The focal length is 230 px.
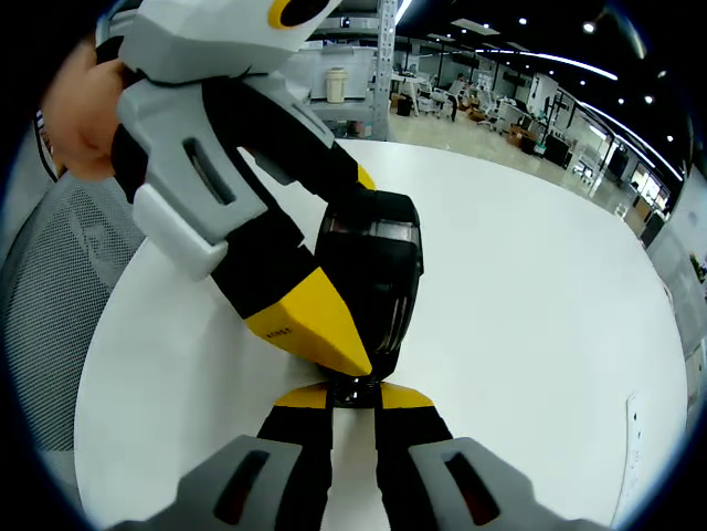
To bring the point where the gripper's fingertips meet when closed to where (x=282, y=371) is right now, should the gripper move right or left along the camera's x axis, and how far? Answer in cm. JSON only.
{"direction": "left", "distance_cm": 5.0}

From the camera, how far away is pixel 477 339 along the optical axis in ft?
0.481

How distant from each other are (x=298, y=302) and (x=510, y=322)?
0.552ft

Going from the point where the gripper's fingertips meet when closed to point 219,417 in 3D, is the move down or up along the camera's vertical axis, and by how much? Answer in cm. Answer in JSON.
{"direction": "down", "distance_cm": 2.7}

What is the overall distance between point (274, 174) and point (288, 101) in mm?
47

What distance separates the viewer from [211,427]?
10.0cm

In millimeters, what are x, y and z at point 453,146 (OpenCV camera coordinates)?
(1237, -1630, 2529)

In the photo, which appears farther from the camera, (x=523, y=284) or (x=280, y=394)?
(x=523, y=284)

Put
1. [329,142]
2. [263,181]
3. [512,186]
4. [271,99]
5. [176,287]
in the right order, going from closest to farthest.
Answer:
1. [271,99]
2. [329,142]
3. [176,287]
4. [263,181]
5. [512,186]

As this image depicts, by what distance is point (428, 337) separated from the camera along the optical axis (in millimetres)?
148

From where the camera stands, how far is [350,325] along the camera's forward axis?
3.12 inches

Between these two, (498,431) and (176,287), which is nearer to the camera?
(498,431)

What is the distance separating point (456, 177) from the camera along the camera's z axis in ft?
0.976

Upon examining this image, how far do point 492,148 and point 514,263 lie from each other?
3.690 meters

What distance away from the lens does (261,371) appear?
0.129 metres

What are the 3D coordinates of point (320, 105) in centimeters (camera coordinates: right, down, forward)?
(-14.0, -64.1, 72.6)

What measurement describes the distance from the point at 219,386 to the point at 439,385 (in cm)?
13.9

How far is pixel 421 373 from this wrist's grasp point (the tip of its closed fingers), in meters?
0.036

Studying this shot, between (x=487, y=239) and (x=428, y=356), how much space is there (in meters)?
0.146

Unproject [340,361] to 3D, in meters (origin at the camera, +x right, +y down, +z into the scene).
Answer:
(-0.006, 0.031, 0.078)

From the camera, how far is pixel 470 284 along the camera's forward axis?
0.177 metres

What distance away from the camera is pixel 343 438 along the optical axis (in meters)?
0.107

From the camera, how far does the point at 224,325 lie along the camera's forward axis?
5.76 inches

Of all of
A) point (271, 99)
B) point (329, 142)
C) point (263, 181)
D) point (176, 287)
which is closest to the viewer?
point (271, 99)

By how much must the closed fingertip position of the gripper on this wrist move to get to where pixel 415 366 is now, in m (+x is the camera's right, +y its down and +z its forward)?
(0.032, -0.003, 0.010)

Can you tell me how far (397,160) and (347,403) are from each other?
0.320m

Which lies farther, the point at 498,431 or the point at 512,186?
the point at 512,186
